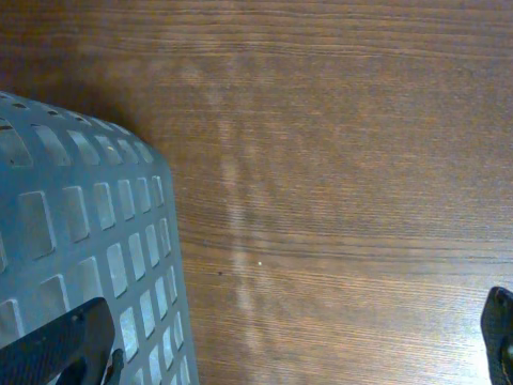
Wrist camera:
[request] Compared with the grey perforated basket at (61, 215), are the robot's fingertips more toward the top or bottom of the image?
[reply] Bottom
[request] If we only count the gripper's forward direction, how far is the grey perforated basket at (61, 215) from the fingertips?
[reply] 5.8cm
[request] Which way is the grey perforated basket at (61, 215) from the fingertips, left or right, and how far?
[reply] Left: 9.8cm
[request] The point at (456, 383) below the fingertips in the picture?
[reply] Yes
